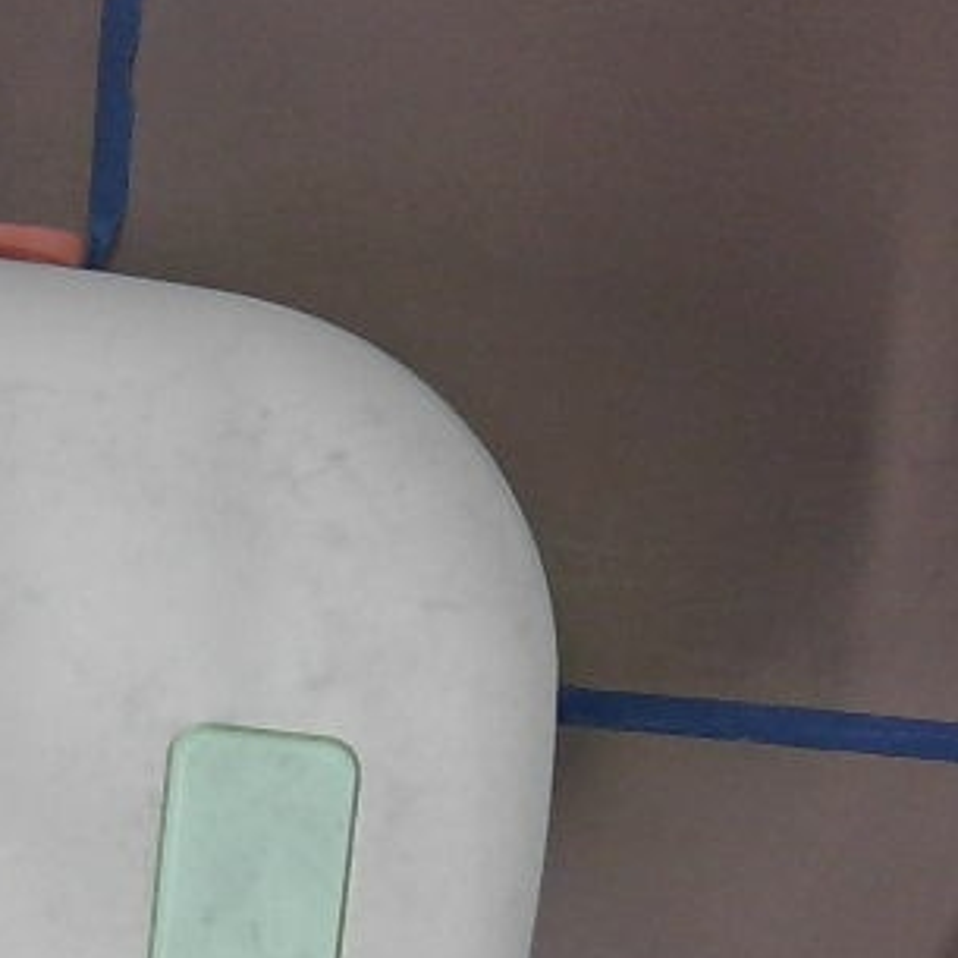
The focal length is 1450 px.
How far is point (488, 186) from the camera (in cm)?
36.5
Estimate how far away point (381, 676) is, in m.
0.19
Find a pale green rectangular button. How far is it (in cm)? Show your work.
Position in the image: (249, 887)
Edge pixels: (156, 880), (344, 902)
Size in pixels = √((344 - 156)² + (902 - 880)²) = 189 px
Physical size ≈ 2.6 cm
Distance from the camera = focal length · physical size / size in pixels = 1450 · 2.6 / 189 = 19.9 cm
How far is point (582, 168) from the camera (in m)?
0.36
